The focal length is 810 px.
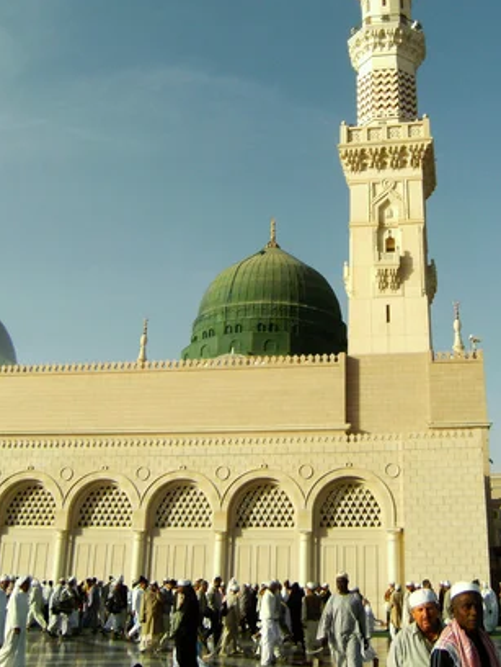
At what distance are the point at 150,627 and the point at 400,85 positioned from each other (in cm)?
1896

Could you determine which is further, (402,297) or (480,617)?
(402,297)

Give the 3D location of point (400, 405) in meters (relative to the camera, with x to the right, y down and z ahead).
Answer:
(4.05, 1.93, 21.89)

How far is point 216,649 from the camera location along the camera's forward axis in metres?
13.5

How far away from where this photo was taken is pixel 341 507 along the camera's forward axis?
19.8 m

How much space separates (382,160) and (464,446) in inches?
390

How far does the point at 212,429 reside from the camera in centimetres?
2258

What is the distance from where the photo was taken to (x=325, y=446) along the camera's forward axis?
784 inches

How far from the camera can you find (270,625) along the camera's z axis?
1168 cm

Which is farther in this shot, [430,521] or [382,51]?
[382,51]

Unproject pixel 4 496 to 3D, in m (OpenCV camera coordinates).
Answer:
(-6.32, 4.17, 21.65)

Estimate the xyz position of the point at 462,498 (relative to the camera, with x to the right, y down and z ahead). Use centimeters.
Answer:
(486, 376, 1865)

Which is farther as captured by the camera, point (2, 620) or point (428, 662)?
point (2, 620)

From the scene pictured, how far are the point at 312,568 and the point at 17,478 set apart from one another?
7.96m

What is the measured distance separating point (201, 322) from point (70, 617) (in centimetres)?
1745

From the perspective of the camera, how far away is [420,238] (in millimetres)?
23833

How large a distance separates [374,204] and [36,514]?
1297cm

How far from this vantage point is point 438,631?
165 inches

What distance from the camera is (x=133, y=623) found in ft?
54.5

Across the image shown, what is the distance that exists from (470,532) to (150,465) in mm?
7909

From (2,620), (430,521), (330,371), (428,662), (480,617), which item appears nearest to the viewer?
(480,617)

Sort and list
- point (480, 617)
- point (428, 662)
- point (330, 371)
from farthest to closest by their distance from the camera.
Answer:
point (330, 371) > point (428, 662) > point (480, 617)

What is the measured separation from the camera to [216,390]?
75.4 feet
